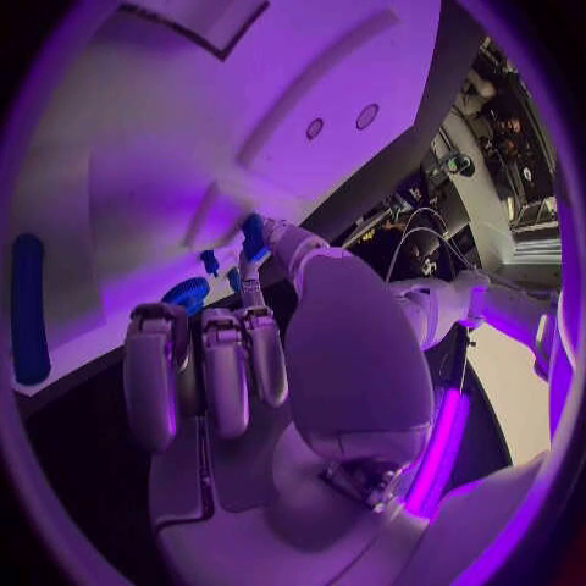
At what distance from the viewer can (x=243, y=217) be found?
0.123 m

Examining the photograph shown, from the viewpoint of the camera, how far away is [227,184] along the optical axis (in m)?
0.086

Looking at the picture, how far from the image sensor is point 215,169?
75mm

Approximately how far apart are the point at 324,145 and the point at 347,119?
0.023m

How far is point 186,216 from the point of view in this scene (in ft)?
0.290

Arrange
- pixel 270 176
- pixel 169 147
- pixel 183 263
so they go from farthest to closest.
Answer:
pixel 183 263
pixel 270 176
pixel 169 147

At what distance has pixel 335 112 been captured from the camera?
0.244 ft

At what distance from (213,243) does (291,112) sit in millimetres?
94

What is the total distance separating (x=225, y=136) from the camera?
6.2cm

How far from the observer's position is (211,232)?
0.363 feet

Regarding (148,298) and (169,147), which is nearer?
(169,147)

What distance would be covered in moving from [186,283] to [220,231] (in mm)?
73

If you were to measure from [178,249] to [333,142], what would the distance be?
134mm

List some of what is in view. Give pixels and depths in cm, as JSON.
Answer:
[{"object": "round blue disc", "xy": [186, 289], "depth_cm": 15.3}]

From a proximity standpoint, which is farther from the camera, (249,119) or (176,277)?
(176,277)

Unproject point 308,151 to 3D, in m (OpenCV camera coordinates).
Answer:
(0.014, -0.078, 0.097)

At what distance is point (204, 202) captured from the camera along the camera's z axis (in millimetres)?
88

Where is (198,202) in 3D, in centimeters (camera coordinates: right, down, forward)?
(-5.4, -4.4, 8.6)
